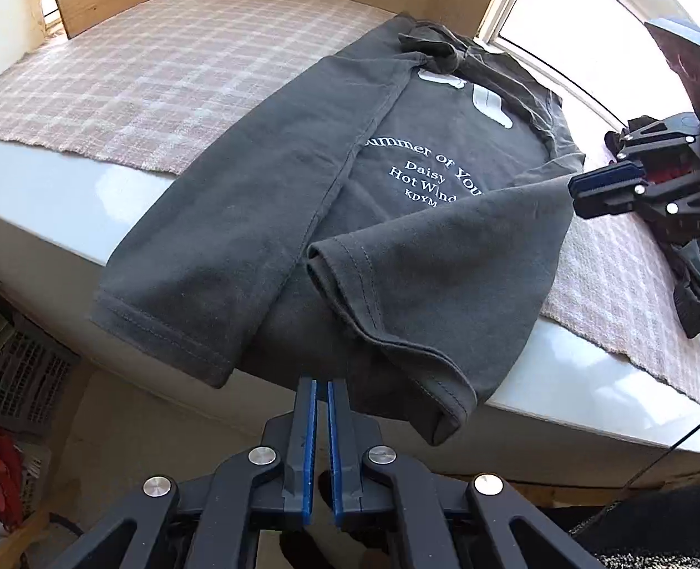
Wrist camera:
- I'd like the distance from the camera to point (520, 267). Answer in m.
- 0.212m
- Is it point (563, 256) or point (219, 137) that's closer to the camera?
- Point (219, 137)
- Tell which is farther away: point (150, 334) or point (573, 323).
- Point (573, 323)
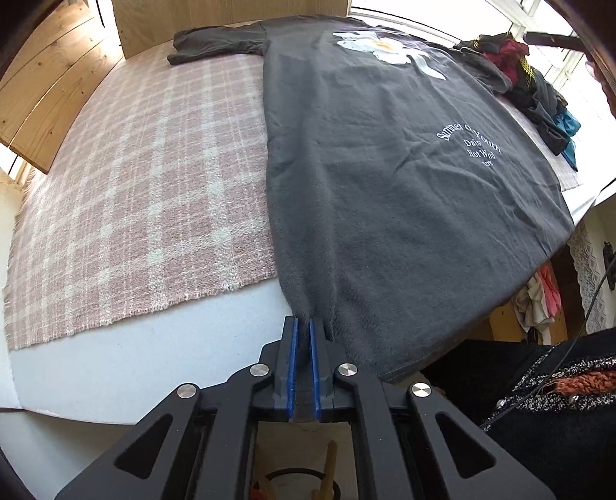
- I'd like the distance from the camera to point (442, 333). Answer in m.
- 0.131m
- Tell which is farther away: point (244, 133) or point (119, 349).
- Point (244, 133)
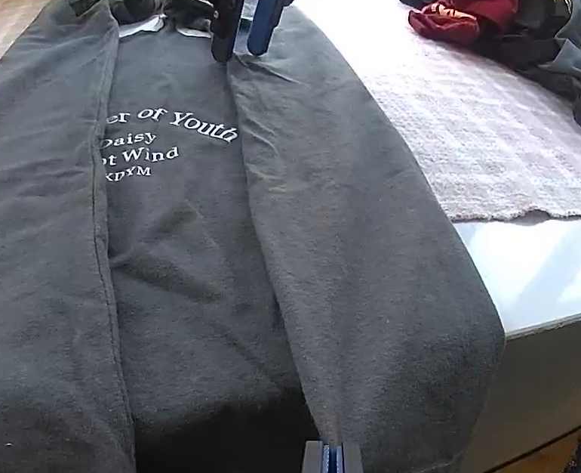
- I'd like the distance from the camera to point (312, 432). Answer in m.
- 0.157m
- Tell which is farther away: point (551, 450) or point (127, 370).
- Point (551, 450)
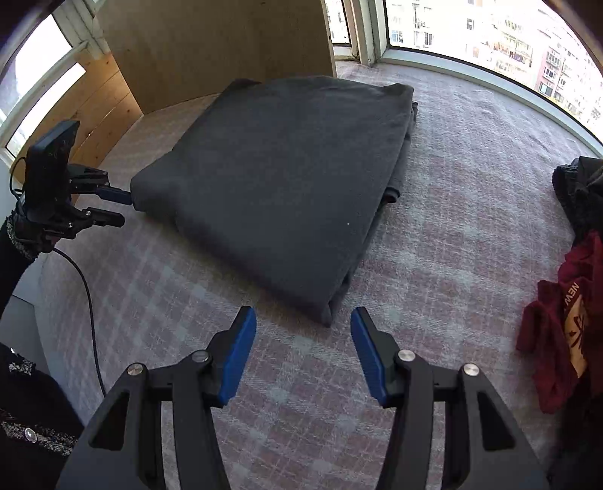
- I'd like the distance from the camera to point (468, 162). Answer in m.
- 0.163m
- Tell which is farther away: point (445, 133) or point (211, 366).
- Point (445, 133)
